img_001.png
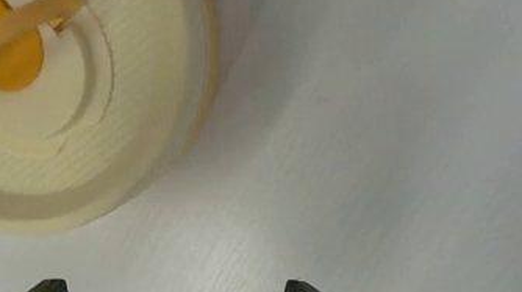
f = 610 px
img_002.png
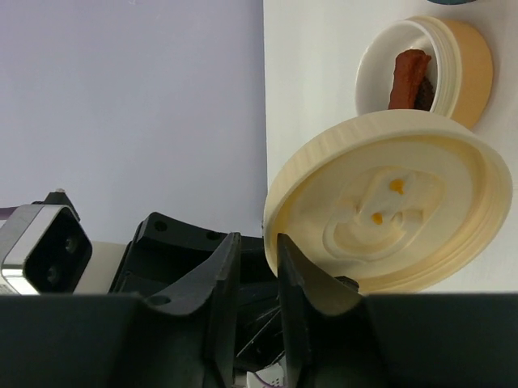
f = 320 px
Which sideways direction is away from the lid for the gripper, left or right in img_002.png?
Left
